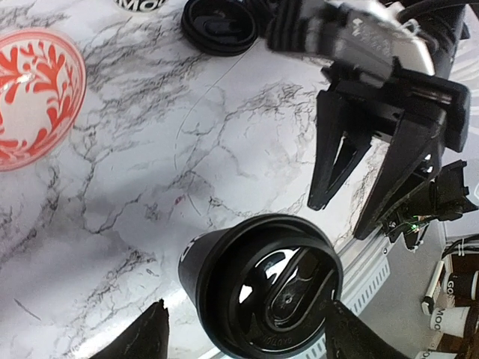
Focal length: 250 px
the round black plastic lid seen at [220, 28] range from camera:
254 mm
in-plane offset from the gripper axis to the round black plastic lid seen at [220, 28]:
29 mm left, 146 mm up
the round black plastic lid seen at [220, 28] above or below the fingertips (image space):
above
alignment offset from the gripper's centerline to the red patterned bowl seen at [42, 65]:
173 mm left, 116 mm up
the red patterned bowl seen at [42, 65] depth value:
150 mm
